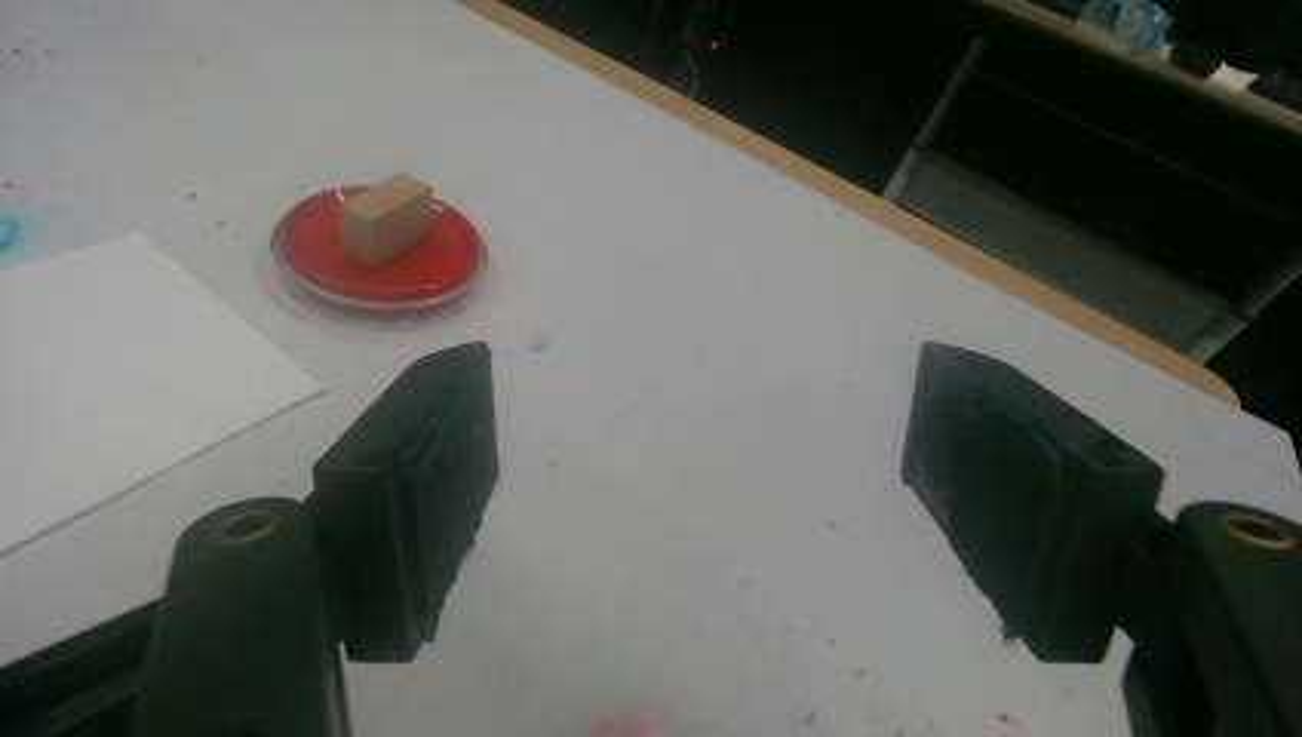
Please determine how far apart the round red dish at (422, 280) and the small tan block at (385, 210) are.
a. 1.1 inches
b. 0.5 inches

a

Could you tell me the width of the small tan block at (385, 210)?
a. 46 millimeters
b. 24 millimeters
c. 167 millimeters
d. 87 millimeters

b

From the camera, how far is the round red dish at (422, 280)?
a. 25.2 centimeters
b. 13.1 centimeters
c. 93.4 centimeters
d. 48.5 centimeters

a

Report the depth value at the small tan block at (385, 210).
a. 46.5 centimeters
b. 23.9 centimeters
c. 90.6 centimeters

b

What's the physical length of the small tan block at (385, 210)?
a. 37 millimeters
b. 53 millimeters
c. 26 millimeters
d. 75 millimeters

a

